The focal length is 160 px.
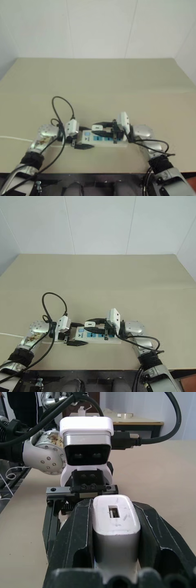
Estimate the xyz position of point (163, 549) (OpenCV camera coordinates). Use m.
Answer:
(0.024, 0.022, 0.058)

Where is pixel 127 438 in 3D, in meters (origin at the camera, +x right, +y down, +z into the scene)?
(0.030, -0.052, 0.164)

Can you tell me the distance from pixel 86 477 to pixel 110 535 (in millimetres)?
116

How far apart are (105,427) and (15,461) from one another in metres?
0.182

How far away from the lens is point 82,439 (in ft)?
0.457

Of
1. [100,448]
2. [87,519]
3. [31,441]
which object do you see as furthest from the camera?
[31,441]

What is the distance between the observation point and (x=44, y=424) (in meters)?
0.158

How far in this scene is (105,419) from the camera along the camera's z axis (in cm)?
14.4

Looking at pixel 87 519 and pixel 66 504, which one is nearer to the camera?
pixel 87 519

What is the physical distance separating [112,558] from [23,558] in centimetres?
13.5

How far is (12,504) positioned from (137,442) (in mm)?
219

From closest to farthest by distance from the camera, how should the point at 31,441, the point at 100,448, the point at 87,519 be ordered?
1. the point at 87,519
2. the point at 100,448
3. the point at 31,441

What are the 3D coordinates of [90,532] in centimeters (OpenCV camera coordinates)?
(-0.3, 1.7, 6.4)

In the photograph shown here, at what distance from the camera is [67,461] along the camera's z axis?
0.167 metres

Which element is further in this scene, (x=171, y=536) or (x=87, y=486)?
(x=87, y=486)

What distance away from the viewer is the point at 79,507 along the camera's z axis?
0.266 feet

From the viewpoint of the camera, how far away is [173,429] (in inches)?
7.36

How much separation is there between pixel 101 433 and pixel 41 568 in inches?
5.55

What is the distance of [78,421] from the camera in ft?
0.456

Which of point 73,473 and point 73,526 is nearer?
point 73,526

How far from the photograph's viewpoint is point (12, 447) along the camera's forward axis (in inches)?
9.42

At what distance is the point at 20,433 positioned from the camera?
234 millimetres

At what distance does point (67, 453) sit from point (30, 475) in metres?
0.237
